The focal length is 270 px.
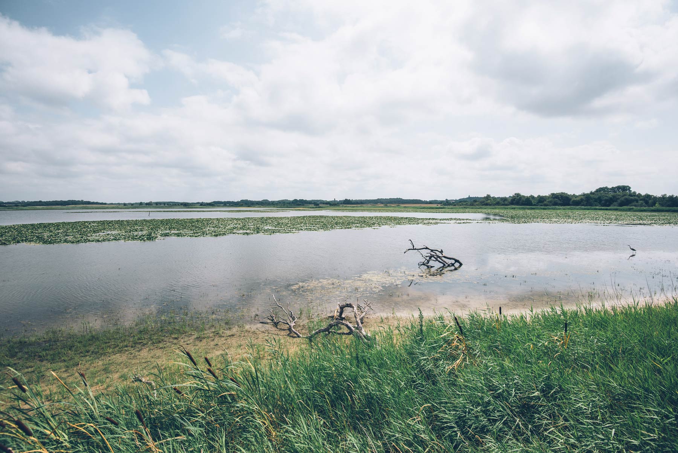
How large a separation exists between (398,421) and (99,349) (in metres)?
11.2

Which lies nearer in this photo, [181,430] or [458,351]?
[181,430]

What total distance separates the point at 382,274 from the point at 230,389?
1588 centimetres

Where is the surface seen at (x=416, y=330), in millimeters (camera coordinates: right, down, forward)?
(1974, 2656, 6785)

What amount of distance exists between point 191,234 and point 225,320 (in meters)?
33.4

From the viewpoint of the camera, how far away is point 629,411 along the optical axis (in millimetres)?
3957

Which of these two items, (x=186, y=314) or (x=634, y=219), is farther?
(x=634, y=219)

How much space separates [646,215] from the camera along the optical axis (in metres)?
75.5

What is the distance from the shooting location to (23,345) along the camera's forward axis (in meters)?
9.78

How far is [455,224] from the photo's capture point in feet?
184

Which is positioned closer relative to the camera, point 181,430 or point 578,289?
point 181,430

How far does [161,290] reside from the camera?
1605 centimetres

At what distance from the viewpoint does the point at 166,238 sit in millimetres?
36875

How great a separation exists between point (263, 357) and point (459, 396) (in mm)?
5212

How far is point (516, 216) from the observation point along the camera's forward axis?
73000 mm

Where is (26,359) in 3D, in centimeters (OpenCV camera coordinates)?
(-1050, 447, 895)

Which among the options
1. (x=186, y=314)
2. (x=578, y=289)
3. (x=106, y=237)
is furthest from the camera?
(x=106, y=237)

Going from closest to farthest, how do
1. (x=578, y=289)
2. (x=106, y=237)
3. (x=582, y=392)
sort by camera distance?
(x=582, y=392) → (x=578, y=289) → (x=106, y=237)

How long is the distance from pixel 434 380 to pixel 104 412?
5402 mm

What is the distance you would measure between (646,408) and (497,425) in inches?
81.1

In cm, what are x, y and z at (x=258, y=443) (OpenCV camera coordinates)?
(-114, 306, 376)

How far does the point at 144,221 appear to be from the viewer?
62.3m

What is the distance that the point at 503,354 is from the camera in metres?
5.82
